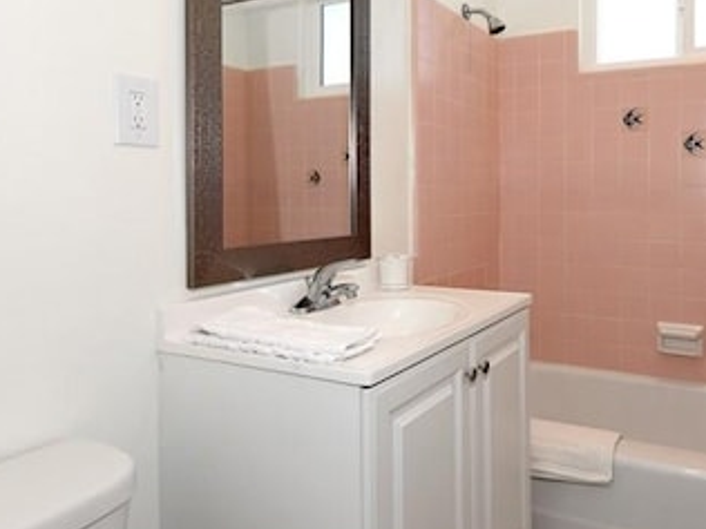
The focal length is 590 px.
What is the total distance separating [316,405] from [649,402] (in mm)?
1851

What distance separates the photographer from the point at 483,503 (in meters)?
1.42

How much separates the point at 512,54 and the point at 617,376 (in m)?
1.52

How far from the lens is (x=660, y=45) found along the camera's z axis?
2254 mm

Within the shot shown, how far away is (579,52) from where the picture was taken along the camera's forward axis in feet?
7.89

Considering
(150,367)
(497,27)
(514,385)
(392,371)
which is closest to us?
(392,371)

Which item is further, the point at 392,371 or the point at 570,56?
the point at 570,56

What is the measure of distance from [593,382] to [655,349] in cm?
31

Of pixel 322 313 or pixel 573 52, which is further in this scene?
pixel 573 52

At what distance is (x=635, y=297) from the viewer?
7.82 feet

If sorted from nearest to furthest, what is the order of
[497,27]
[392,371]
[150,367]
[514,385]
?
[392,371]
[150,367]
[514,385]
[497,27]

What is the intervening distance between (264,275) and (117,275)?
364mm

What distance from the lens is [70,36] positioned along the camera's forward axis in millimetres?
1107

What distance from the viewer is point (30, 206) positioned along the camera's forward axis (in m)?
1.09

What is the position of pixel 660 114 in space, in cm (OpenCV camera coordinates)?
(129, -62, 223)

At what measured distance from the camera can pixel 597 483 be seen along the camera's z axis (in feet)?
5.60

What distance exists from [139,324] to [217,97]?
50cm

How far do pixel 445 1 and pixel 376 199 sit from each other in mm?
917

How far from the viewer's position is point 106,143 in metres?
1.18

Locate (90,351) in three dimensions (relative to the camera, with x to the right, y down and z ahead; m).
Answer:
(-0.44, 0.15, 1.19)

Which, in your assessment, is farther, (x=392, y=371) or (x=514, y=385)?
(x=514, y=385)

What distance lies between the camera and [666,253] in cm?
228

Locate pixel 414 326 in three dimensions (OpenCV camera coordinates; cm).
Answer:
(19, 17, 166)
